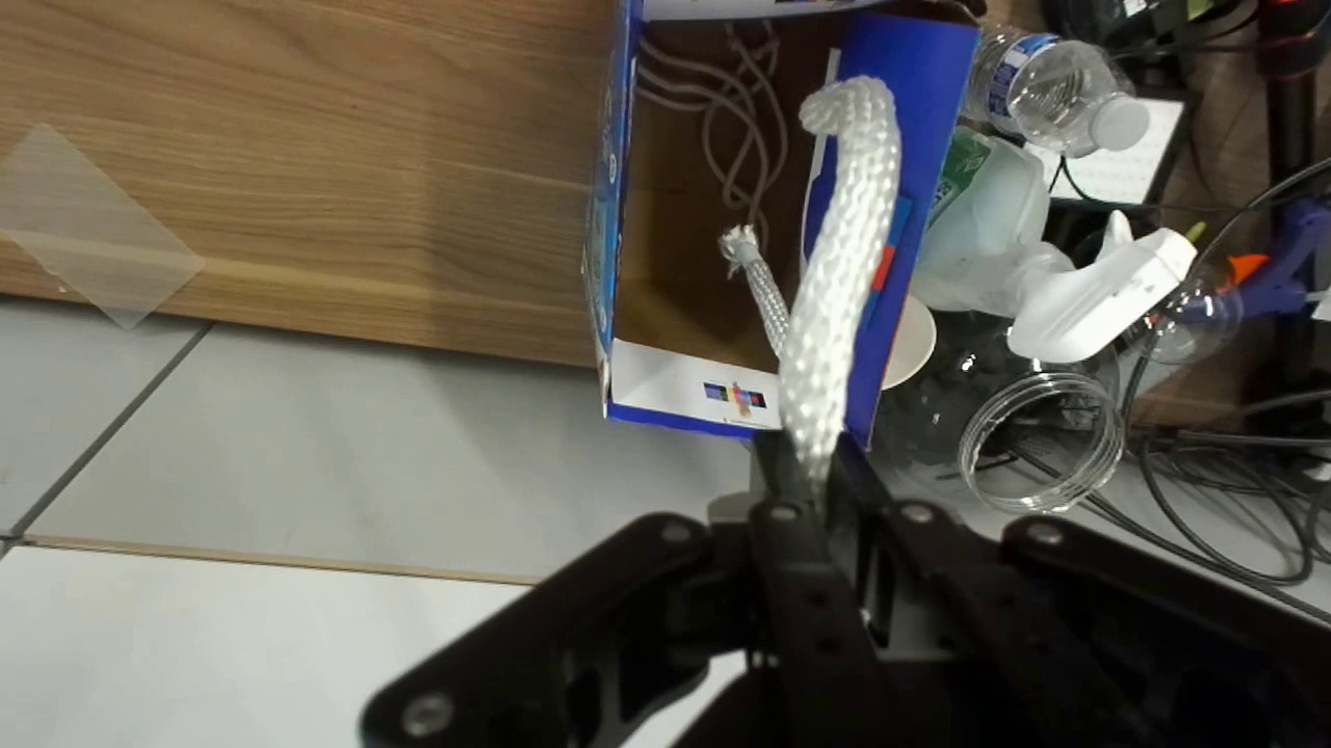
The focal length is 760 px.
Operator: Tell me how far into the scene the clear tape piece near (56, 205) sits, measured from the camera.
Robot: About 553 millimeters.
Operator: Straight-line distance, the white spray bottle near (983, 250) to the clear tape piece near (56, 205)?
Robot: About 651 millimeters.
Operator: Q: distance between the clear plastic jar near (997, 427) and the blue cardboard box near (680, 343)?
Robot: About 310 millimeters.
